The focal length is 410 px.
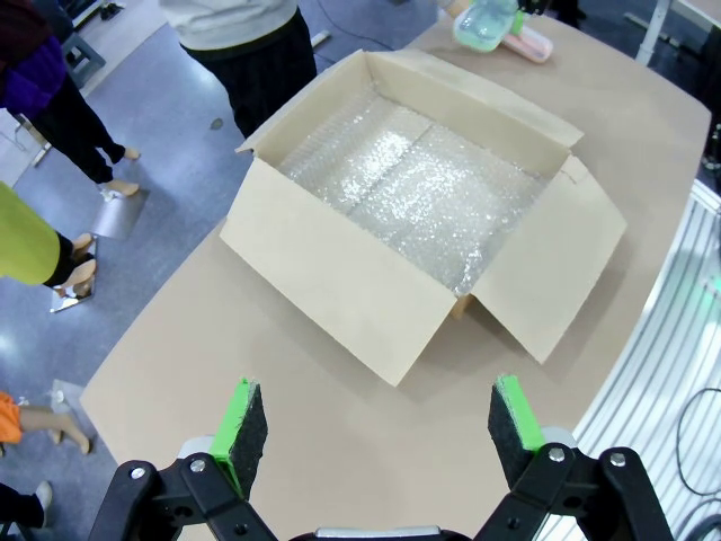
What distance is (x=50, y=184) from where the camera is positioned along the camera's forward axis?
85.39 inches

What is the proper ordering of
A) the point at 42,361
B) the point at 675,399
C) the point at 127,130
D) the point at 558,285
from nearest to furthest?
the point at 558,285
the point at 675,399
the point at 42,361
the point at 127,130

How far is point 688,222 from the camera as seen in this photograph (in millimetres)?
644

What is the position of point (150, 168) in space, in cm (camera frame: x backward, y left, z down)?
(-200.1, 115.7, -59.8)

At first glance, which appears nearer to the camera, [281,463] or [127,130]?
[281,463]

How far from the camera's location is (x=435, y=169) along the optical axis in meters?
0.60

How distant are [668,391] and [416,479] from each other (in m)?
0.48

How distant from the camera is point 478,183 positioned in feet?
1.90

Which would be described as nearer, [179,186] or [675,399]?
[675,399]

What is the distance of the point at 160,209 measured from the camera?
73.60 inches

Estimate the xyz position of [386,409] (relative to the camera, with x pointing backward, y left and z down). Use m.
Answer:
(-0.488, -0.033, 0.164)

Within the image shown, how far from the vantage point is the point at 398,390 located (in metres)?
0.49

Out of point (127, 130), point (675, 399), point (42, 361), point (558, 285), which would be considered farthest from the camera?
point (127, 130)

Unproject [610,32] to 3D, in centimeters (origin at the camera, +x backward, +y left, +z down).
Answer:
(-186.4, -154.4, -151.2)

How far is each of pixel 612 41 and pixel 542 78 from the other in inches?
77.27

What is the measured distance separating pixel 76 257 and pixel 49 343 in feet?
1.59

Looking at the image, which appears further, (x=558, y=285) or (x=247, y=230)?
(x=247, y=230)

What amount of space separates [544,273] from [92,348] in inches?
76.32

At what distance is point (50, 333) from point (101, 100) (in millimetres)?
1759

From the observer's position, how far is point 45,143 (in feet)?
7.66

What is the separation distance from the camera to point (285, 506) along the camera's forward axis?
459mm

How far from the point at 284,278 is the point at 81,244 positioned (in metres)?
1.89

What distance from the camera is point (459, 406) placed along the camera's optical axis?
47.6 cm
